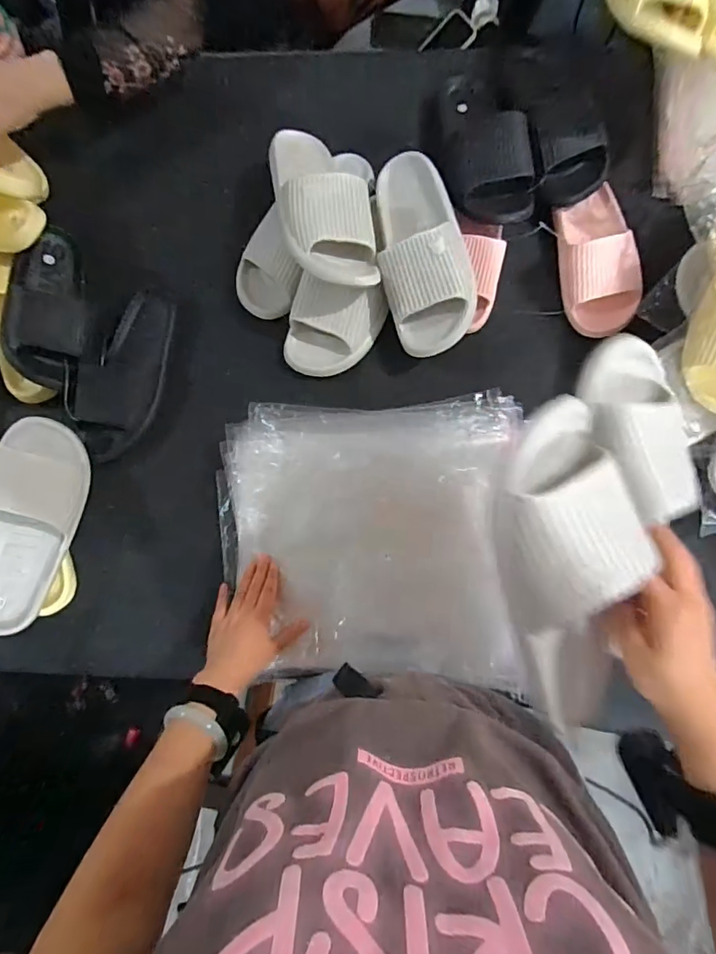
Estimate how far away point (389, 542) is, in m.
0.605
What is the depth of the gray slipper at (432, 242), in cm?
63.1
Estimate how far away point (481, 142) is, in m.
0.647
